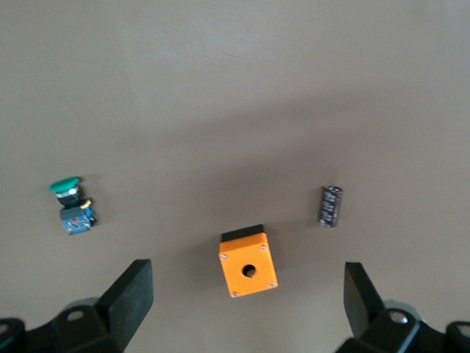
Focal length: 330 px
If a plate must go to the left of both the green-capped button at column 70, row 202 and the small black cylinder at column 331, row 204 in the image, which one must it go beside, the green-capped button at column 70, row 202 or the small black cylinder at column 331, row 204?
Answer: the green-capped button
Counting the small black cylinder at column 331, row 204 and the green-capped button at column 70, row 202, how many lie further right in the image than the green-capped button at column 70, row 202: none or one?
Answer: one
